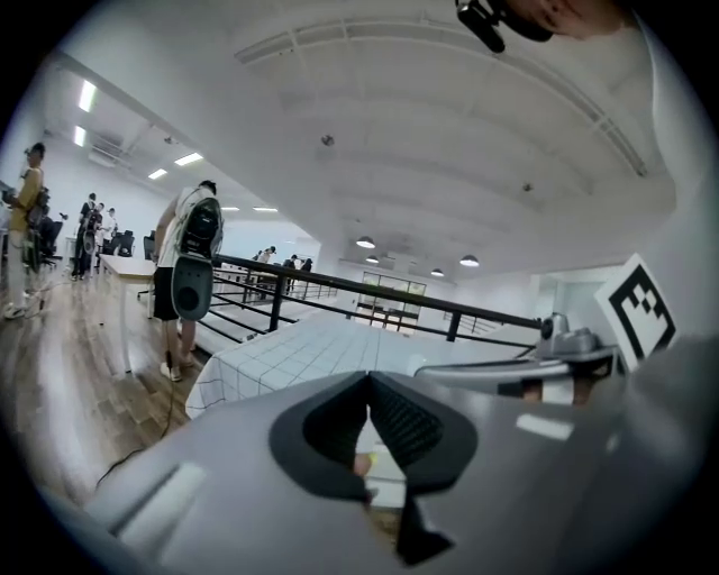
**Question:** Please estimate how far the spot at x=424, y=224 lies from the spot at x=479, y=178. Use metres.
**Answer:** About 2.11 m.

**Question:** Please estimate how far the spot at x=343, y=161 lies from the spot at x=406, y=188. Use metres.
**Answer:** About 1.48 m.

**Question:** Please estimate how far the spot at x=417, y=200 lies from the spot at x=453, y=194. Use metres.
**Answer:** About 0.86 m.

**Question:** In this picture, how far from the camera is the spot at x=343, y=161? Use metres.
**Answer:** About 2.99 m.

**Question:** Given the spot at x=453, y=194 and the spot at x=424, y=224, return the one farther from the camera.
**Answer:** The spot at x=424, y=224.

**Question:** Guess how far the spot at x=349, y=175 is from the lens. Use metres.
**Answer:** About 3.39 m.

